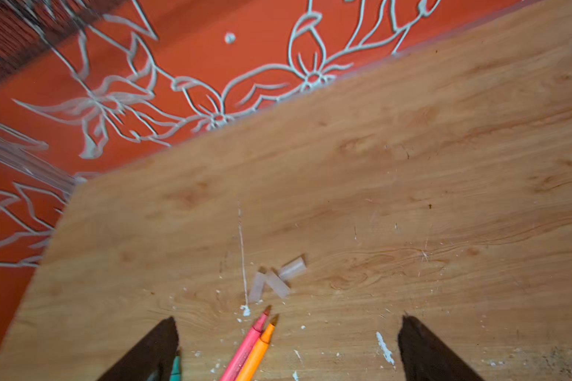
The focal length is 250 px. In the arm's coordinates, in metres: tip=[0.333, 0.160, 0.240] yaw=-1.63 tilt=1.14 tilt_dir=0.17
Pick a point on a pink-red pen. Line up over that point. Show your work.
Pink-red pen: at (239, 359)
Going straight down, the gripper lands at: (381, 358)
Offset right in the image ≈ -0.163 m
Offset up in the image ≈ 0.004 m
Image right, in the arm's axes = (cos(yaw), sin(yaw)) = (cos(-1.63), sin(-1.63)) = (-0.059, -0.998)
Image up, in the arm's axes = (-sin(yaw), cos(yaw)) = (0.998, -0.059)
Move = offset right × image right + offset up × image up = -0.163 × (-0.059, -0.998) + 0.004 × (0.998, -0.059) = (0.014, 0.162) m
Target = tip + move = (0.333, 0.160) + (0.014, 0.162) = (0.347, 0.322) m
Length of the move = √(0.014² + 0.162²) = 0.163 m
Lined up before moving (within 0.02 m)? 0.163 ≥ 0.02, so no
